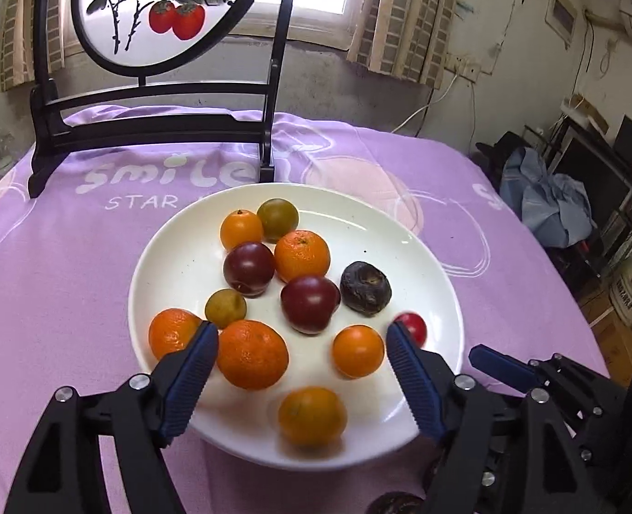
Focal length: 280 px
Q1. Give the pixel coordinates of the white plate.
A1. column 177, row 269

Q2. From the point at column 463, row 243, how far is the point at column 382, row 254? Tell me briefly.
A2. Around 0.130 m, point to point.

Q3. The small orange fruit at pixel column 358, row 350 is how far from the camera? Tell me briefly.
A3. 0.168 m.

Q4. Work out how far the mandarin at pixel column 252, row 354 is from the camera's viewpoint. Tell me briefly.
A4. It's 0.148 m away.

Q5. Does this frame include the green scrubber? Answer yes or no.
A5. no

